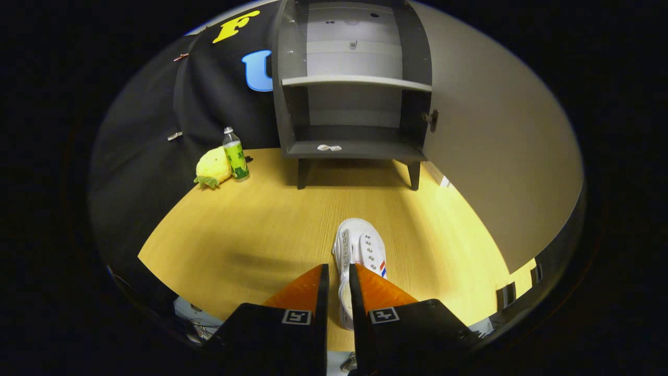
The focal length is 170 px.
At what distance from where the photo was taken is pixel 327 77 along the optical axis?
258 millimetres

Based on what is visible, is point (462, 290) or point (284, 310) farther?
point (462, 290)

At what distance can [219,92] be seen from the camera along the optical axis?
50.0 cm

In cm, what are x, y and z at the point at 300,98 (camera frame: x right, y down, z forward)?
(-10.7, -32.0, 41.3)

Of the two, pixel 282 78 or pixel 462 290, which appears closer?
pixel 462 290

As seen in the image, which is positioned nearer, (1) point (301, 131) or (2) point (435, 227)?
(2) point (435, 227)

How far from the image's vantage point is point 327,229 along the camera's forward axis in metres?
0.336

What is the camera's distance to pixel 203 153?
0.688 m

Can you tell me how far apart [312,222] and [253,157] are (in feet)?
1.564

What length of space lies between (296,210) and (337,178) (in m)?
0.168

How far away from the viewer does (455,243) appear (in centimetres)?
28.8

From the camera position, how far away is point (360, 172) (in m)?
0.506

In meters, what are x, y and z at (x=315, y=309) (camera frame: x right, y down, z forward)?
(-0.013, 0.074, 0.075)

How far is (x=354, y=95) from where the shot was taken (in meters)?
0.500

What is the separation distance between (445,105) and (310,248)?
407 millimetres

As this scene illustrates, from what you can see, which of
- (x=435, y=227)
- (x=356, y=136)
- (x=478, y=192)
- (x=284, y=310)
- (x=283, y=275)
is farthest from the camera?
(x=356, y=136)

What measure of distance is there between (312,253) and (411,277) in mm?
182

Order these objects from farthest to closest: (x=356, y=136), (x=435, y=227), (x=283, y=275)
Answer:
(x=356, y=136), (x=435, y=227), (x=283, y=275)

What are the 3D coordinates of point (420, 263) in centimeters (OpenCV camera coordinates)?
(14.8, 14.3, 25.9)

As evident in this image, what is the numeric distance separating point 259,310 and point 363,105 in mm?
646

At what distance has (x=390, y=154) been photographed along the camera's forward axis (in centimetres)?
35.6

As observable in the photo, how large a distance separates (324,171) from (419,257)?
0.377m

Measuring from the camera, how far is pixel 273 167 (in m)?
0.555
